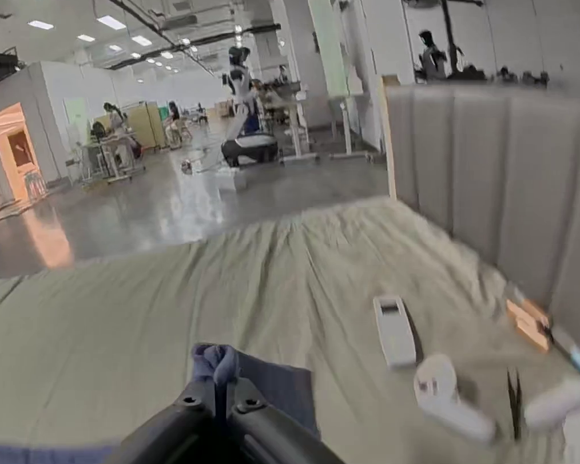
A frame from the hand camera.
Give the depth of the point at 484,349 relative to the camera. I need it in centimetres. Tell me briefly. Seen from the camera, the point at 484,349 lies at a depth of 42.2 cm.
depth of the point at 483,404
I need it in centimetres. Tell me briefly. The point at 483,404 is at a depth of 34.0 cm.
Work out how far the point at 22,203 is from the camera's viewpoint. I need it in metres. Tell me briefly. Measured from the camera, the point at 22,203 is 5.108 m away.
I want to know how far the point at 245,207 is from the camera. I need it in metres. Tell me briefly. In camera coordinates, the point at 245,207 has a depth of 2.662 m.
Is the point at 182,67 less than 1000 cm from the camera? Yes
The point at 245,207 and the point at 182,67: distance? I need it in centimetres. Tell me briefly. From the point at 245,207 to the point at 182,67 it is 530.2 cm.
